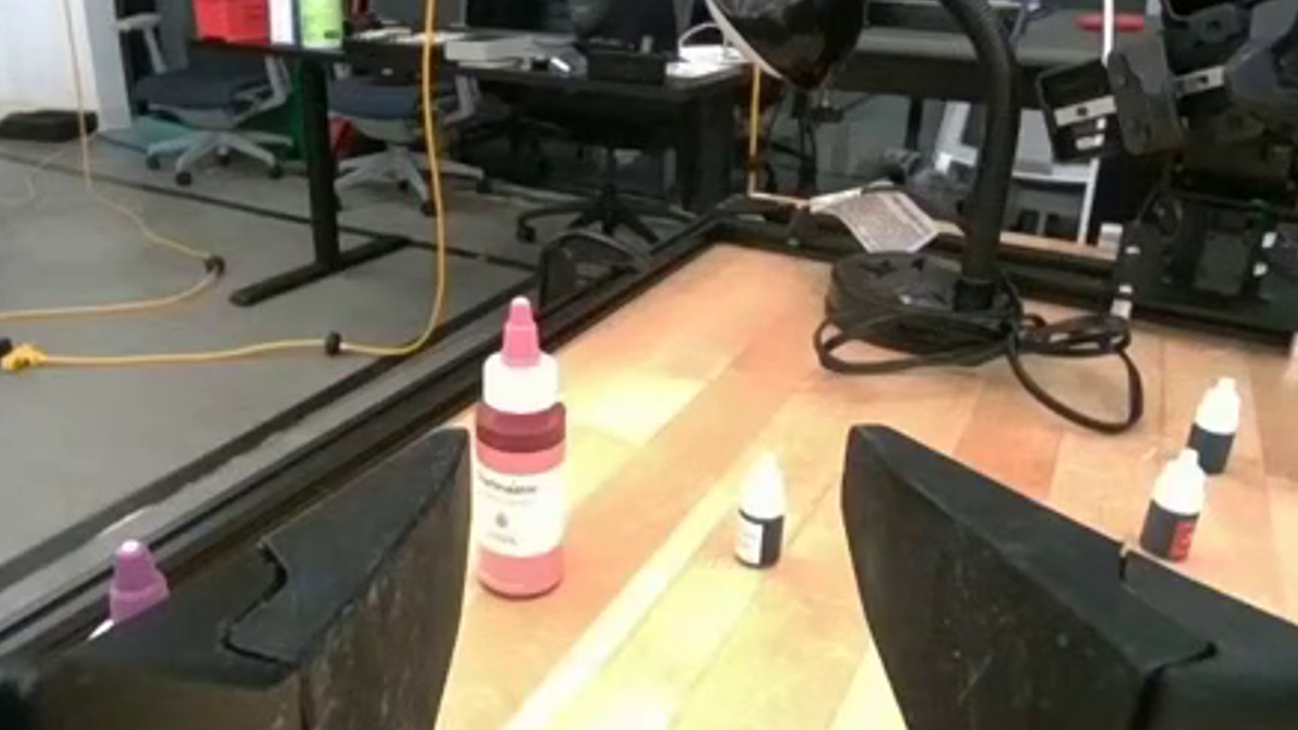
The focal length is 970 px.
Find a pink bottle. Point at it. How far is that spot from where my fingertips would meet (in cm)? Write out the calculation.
Where the fingertips would meet: at (669, 473), depth ≈ 11.0 cm
Pink bottle: at (522, 412), depth ≈ 35.5 cm
Forward = object depth − fingertip depth = 35.5 − 11.0 = 24.5 cm
Right of the fingertips ≈ -3.1 cm
Down from the fingertips ≈ 2.0 cm
Straight-line distance = √(forward² + right² + down²) = √(24.5² + (-3.1)² + 2.0²) = 24.8 cm
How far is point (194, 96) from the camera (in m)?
4.20
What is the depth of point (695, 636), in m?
0.36
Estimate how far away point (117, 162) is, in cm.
443.5
